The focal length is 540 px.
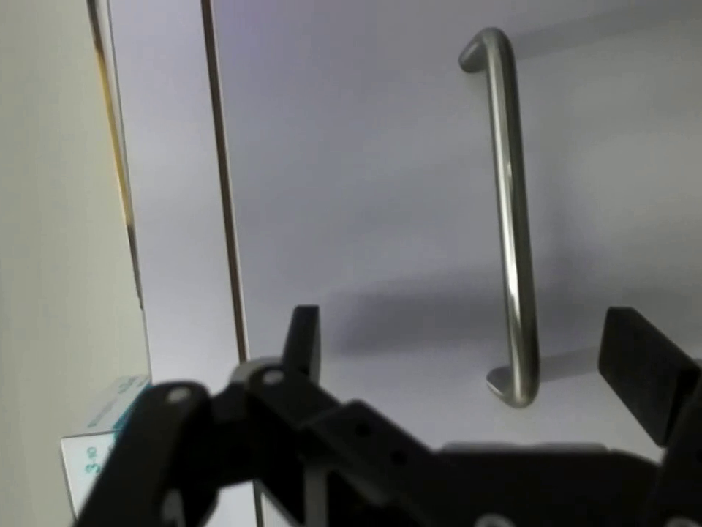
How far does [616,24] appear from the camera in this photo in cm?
16.5

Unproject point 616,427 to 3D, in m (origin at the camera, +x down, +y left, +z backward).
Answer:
(0.053, -0.085, -0.170)

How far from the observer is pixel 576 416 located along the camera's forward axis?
6.68 inches

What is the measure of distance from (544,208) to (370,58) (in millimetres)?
71

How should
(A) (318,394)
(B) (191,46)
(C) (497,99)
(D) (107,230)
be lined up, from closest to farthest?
(A) (318,394) < (C) (497,99) < (B) (191,46) < (D) (107,230)

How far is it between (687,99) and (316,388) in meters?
0.147

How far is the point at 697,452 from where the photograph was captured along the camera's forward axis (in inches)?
3.35

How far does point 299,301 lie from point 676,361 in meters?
0.102

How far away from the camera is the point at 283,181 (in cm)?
16.4

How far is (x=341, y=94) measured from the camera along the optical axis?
0.164 metres

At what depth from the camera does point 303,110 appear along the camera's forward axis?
0.538 ft

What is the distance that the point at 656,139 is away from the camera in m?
0.167

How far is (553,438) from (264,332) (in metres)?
0.098

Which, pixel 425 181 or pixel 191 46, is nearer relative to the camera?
pixel 425 181

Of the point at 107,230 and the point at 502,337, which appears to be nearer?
the point at 502,337

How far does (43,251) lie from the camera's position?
0.760 m

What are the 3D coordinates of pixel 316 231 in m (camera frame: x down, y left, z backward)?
(-0.010, 0.011, -0.165)

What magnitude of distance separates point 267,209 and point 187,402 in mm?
74

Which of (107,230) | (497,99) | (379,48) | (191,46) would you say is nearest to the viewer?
(497,99)

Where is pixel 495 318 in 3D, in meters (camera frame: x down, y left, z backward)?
(0.017, -0.045, -0.168)

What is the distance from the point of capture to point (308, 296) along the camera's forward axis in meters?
0.166

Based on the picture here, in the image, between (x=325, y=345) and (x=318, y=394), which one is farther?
(x=325, y=345)
